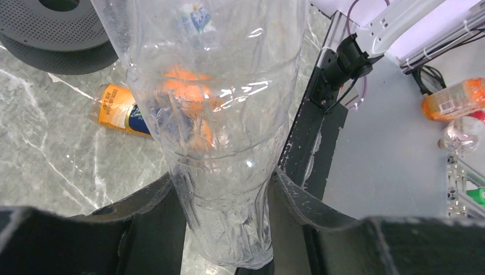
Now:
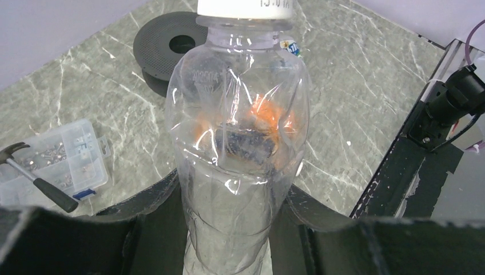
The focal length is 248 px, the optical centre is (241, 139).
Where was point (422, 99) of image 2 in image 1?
[318, 66]
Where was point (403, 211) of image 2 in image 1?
[312, 166]
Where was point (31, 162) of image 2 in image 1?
out of view
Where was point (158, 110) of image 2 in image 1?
[38, 89]
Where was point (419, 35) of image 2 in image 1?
[311, 4]
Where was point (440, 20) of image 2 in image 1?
out of view
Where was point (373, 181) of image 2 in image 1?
[287, 144]
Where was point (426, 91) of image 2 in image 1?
[321, 58]
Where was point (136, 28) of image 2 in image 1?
out of view
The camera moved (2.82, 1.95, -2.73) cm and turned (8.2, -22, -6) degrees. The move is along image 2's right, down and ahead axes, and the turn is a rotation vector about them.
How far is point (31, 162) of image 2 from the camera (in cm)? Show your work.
Same point in image 1: out of view, so can't triangulate
Depth ~ 40.8 cm
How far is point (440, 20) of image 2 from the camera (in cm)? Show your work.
Same point in image 1: out of view, so can't triangulate
Depth ~ 67.4 cm
